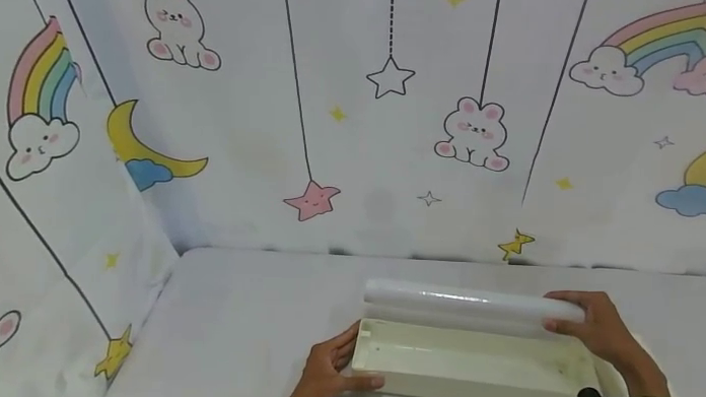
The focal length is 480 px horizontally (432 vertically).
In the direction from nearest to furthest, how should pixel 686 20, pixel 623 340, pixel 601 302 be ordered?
pixel 686 20 < pixel 623 340 < pixel 601 302

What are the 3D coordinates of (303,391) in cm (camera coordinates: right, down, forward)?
(-6.3, 27.9, 68.4)

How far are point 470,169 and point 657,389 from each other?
38.9 cm

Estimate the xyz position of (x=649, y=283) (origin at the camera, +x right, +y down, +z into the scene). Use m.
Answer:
(1.242, 0.395, 1.990)

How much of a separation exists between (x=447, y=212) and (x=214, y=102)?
0.44 m

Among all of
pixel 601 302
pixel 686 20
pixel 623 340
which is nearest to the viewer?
pixel 686 20

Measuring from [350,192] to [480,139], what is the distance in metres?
0.26

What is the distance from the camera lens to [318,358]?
28.82 inches

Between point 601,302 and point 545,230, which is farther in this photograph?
point 545,230

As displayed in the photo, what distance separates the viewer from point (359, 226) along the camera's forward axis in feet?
2.96

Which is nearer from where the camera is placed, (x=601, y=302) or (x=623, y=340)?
(x=623, y=340)

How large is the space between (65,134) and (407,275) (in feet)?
2.06

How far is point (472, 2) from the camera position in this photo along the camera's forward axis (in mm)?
536

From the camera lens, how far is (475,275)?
99.5cm

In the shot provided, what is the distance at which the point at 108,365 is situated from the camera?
0.78 metres

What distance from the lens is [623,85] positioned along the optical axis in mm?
585

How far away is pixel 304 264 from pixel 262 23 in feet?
1.74

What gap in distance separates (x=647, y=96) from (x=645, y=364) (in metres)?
0.38

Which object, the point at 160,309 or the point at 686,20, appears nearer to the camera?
the point at 686,20

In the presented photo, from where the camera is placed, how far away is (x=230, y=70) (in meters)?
0.67

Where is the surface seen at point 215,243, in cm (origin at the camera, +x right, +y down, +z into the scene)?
(-26.0, 9.0, 94.9)

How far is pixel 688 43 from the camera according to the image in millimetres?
546

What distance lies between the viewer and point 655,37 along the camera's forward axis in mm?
538
